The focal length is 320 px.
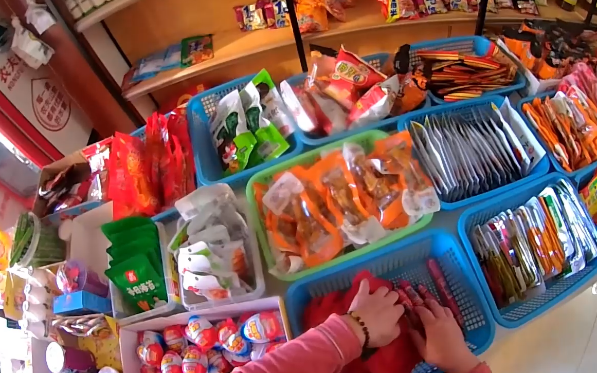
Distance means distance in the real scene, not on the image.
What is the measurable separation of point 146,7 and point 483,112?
1549 millimetres

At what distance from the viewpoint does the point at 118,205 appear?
2.286 ft

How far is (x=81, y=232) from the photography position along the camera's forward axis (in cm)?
70.7

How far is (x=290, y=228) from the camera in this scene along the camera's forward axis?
60.9cm

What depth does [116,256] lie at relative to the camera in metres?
0.576

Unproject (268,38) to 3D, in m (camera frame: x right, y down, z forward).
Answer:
(-0.150, -0.728, 1.446)

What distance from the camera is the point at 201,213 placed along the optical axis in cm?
56.8

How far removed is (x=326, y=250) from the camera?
1.847ft

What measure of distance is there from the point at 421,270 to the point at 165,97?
1823mm

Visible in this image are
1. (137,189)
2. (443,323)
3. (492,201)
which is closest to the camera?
(443,323)

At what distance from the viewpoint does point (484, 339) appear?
1.425 ft

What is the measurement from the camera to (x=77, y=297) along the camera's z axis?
539 millimetres

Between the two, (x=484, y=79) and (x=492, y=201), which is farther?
(x=484, y=79)

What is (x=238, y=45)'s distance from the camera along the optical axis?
1.473m

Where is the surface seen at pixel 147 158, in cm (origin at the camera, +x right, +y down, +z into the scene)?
(-37.1, -6.8, 71.6)

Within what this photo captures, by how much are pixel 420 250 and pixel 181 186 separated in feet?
1.798

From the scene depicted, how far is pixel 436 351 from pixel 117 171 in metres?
0.791

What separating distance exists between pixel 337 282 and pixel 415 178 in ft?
0.801

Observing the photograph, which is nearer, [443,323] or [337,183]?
[443,323]

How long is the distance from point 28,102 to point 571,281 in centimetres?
223.7

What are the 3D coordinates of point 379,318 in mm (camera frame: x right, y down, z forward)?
(118, 193, 425)

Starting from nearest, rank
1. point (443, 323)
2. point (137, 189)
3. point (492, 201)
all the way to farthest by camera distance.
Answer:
1. point (443, 323)
2. point (492, 201)
3. point (137, 189)
